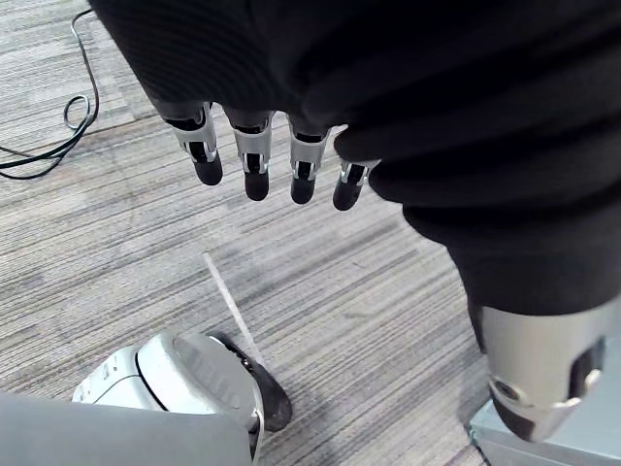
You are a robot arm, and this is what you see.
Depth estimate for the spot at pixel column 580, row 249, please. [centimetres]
7.1cm.
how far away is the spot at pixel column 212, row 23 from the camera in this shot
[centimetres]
6.7cm.
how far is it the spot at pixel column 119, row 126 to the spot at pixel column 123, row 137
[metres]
0.024m.
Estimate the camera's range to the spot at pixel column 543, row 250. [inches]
2.8in.
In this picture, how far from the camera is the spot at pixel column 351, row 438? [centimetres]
47.5cm.
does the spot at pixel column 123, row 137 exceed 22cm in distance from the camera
Yes.
